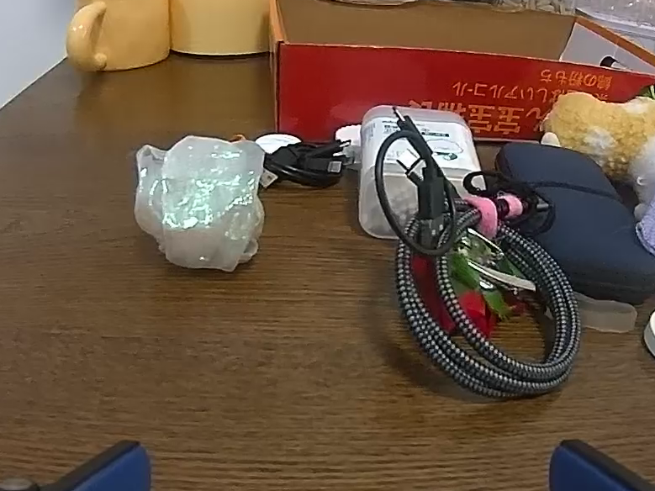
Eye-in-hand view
Q: Hey, how wide's the glittery plastic bag at (199, 206)?
[a] 12 centimeters
[b] 6 centimeters
A: [b] 6 centimeters
Q: If you measured from the camera, would the red cardboard box at (345, 54) or the glittery plastic bag at (199, 206) be closer?
[a] the glittery plastic bag
[b] the red cardboard box
A: [a] the glittery plastic bag
